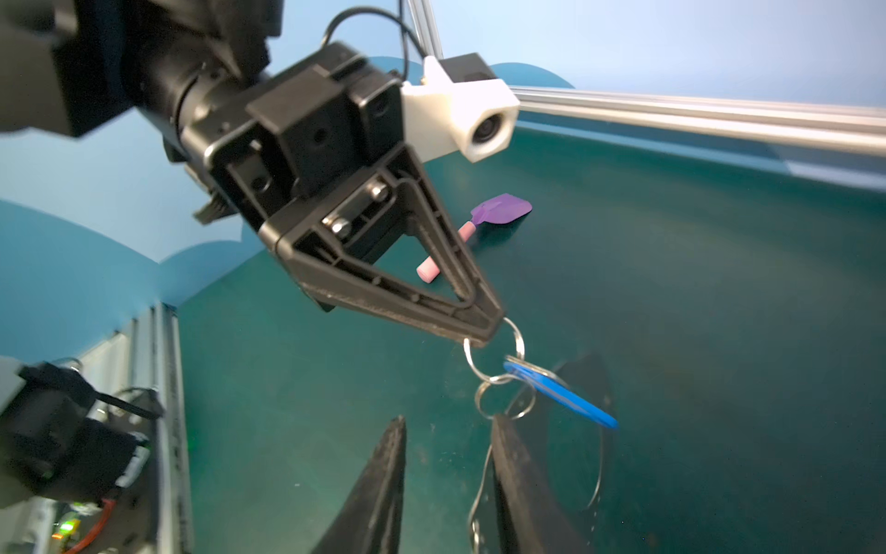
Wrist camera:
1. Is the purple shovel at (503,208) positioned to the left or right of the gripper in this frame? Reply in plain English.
To center on the purple shovel at (503,208), the arm must translate right.
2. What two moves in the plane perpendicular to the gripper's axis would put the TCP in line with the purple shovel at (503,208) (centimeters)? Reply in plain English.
In the gripper's frame, pointing the fingers straight at the purple shovel at (503,208) calls for a shift of 9.2 cm to the right and 6.6 cm down.
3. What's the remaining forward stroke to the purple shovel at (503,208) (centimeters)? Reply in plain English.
Moving straight along its axis, the tool tip reaches the level of the purple shovel at (503,208) after 38.3 cm.
